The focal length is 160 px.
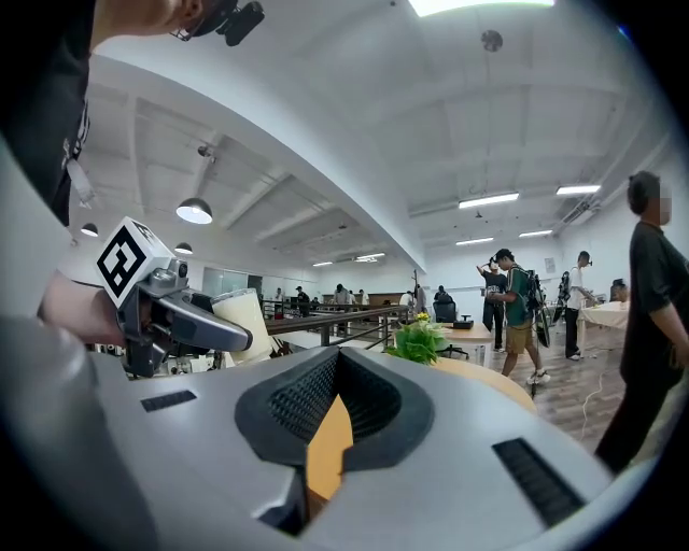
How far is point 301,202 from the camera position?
4.024 meters

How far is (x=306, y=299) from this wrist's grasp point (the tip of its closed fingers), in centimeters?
560.5

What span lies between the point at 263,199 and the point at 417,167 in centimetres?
373.7

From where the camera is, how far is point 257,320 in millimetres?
176

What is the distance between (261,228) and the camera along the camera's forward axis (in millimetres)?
5428

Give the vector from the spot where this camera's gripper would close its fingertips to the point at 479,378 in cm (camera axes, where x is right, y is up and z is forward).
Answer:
(62.9, -44.1, 43.2)

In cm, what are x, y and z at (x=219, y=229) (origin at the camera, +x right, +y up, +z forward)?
(-469.5, 154.9, 514.6)

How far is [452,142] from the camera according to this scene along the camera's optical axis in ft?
6.638

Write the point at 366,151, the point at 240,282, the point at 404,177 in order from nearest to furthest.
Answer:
the point at 366,151, the point at 404,177, the point at 240,282

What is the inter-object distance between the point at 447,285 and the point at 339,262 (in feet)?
14.311

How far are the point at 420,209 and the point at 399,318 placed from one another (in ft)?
9.511

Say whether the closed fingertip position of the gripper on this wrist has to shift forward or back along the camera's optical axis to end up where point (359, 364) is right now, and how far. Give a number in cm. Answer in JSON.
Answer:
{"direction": "back", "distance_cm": 2.0}

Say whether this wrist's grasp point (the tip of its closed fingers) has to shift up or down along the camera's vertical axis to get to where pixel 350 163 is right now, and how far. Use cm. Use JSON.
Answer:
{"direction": "up", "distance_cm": 137.5}

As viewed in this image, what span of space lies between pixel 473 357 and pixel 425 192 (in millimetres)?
3688

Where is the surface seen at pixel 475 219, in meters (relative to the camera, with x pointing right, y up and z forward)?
(4.018, 1.596, 4.081)

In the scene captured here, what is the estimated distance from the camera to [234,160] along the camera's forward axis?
2.442 m

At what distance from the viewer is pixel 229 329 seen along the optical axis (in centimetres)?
13.3

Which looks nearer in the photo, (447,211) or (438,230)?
(447,211)

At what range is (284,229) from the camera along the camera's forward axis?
17.706ft

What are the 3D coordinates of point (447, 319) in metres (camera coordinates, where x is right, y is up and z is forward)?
(2.048, -0.958, 2.856)

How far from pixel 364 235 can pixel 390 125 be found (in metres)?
3.792

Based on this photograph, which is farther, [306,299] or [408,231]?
[306,299]

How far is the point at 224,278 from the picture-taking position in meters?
5.506

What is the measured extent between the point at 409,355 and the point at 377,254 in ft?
19.464

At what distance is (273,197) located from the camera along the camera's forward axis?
3.779 m

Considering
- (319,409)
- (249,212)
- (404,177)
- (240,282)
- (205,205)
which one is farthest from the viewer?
(240,282)

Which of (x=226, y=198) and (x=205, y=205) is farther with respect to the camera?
(x=226, y=198)
